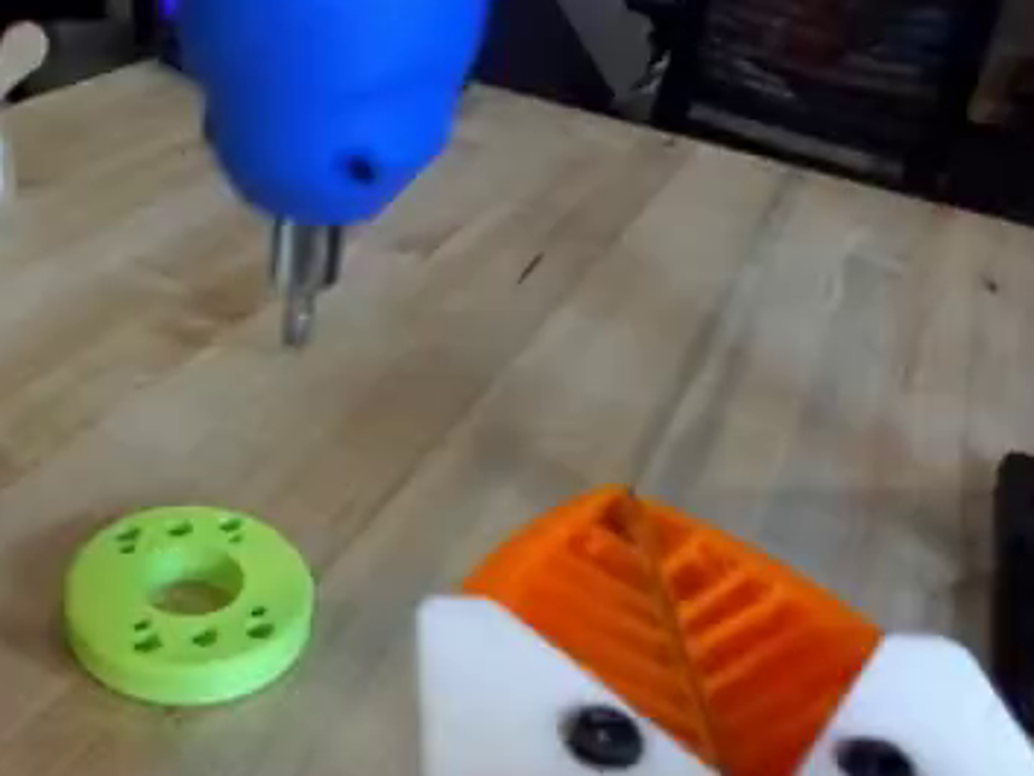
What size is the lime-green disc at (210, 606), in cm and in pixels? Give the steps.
Physical span: about 8.6 cm
Edges: (62, 606), (311, 606)
Apparent span = 311 - 62 = 249 px
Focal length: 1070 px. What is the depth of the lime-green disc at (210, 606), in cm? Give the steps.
Depth = focal length * physical span / apparent span = 1070 * 8.6 / 249 = 37.0 cm
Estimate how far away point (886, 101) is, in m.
1.628
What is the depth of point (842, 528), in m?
0.488
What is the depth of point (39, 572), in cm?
40.8
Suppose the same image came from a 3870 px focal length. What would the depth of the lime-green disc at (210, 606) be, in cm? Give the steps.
Depth = focal length * physical span / apparent span = 3870 * 8.6 / 249 = 133.7 cm
